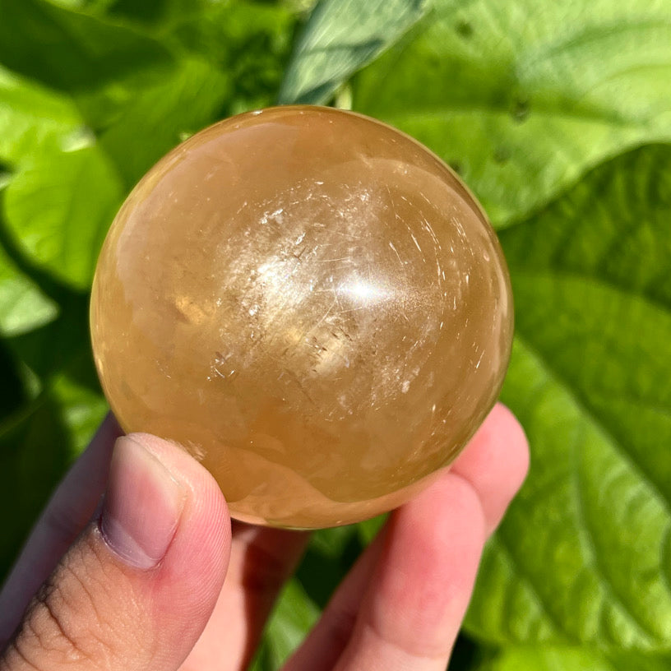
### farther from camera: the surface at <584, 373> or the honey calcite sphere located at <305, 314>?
I'd go with the surface at <584, 373>.

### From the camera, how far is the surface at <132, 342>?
Around 0.163 meters.

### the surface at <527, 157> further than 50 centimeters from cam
No

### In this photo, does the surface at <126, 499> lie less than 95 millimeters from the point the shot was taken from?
No

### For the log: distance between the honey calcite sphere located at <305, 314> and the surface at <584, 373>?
They're about 0.094 meters apart.

